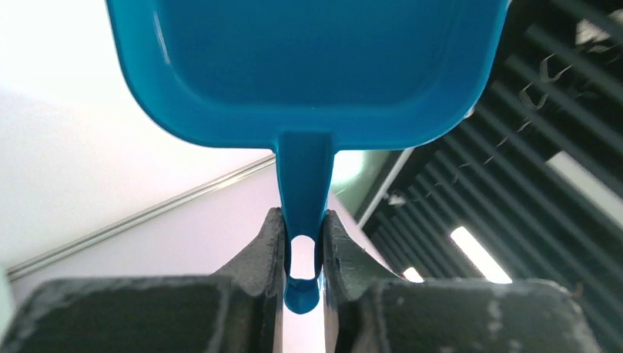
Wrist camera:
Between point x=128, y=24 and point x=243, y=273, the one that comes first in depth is point x=243, y=273.
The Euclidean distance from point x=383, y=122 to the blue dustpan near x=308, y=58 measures 36 millimeters.
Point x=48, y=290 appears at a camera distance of 35 millimeters.
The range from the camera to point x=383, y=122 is 121 millimeters.
